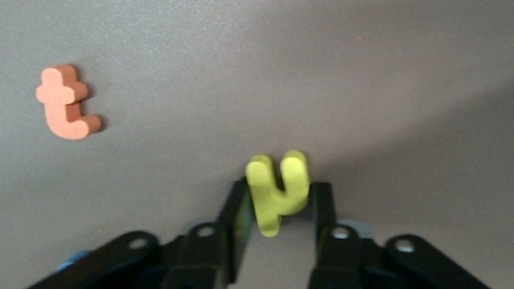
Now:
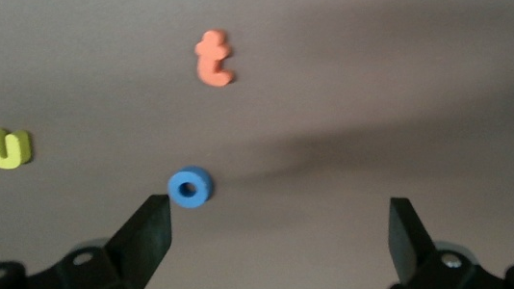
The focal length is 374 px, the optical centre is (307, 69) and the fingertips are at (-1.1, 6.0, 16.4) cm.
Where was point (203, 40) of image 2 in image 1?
[43, 82]
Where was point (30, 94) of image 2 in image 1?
out of view
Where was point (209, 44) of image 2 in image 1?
[52, 86]
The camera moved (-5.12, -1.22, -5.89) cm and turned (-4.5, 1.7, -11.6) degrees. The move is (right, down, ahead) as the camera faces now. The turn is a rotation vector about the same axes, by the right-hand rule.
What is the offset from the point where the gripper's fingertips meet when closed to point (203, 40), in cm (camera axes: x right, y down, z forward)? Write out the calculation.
Same point in image 1: (43, 82)
Lens distortion: small
With the camera's turn undone = (43, 82) rotated by (4.5, -1.7, 11.6) degrees = (30, -3)
Parallax in x = 30 - 203 = -173 px
Pixels from centre = 30 - 307 = -277 px
Depth = (focal length · move right - pixels from centre · move ahead) / parallax = (374 · (-5.12) - (-277) · (-5.89)) / (-173) = (-1914.88 - 1631.53) / (-173) = -3546.41 / (-173) = 20.5 cm
Right of the camera = (x - centre x) · depth / focal length = (203 - 307) · 20.5 / 374 = -5.7 cm
Down from the camera = (y - centre y) · depth / focal length = (40 - 69) · 20.5 / 374 = -1.6 cm
From the fingertips = (right, down, depth) - fingertips = (-5.7, -1.6, 20.5) - (-1.1, 6.0, 16.4) = (-4.6, -7.6, 4.1) cm
Between the fingers? no
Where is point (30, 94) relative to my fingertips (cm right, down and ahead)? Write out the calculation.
Same point in image 1: out of view, so can't triangulate
Estimated depth ≈ 23.0 cm
Right of the camera ≈ -17.3 cm
Down from the camera ≈ 1.6 cm
From the fingertips = (right, down, depth) - fingertips = (-17.3, 1.6, 23.0) - (-1.1, 6.0, 16.4) = (-16.2, -4.4, 6.6) cm
Between the fingers? no
